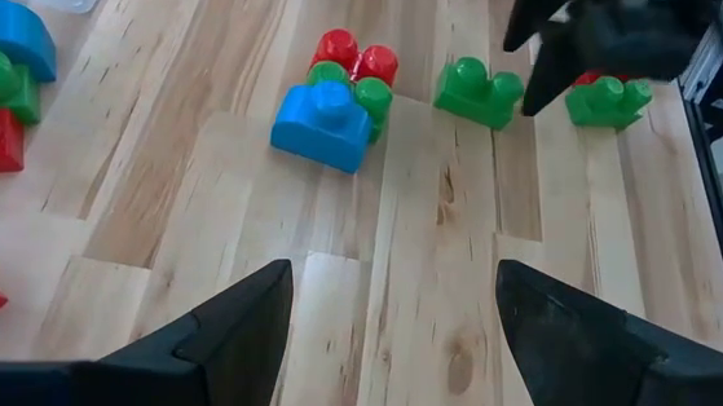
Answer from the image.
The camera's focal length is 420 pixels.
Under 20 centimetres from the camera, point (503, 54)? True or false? false
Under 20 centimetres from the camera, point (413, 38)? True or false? false
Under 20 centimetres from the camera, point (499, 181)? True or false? false
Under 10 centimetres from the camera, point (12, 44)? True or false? false
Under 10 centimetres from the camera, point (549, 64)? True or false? false
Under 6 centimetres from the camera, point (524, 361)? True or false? false
